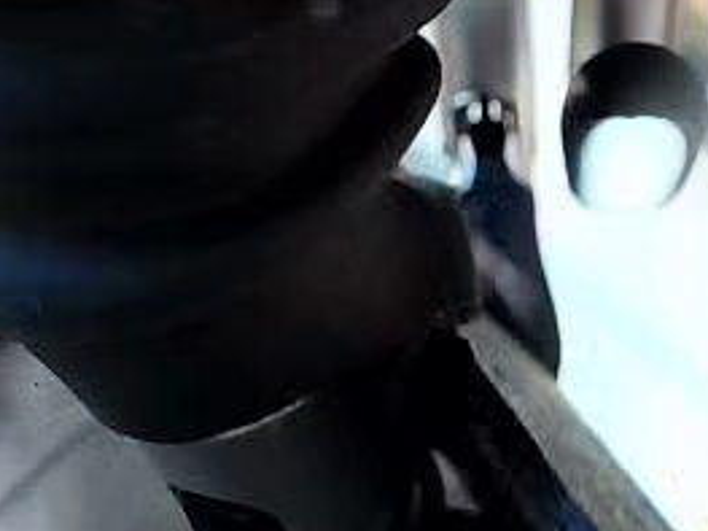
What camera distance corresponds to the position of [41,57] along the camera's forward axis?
58 mm

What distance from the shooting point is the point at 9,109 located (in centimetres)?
6.0

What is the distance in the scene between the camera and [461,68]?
132mm

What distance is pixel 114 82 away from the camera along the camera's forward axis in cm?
5.9
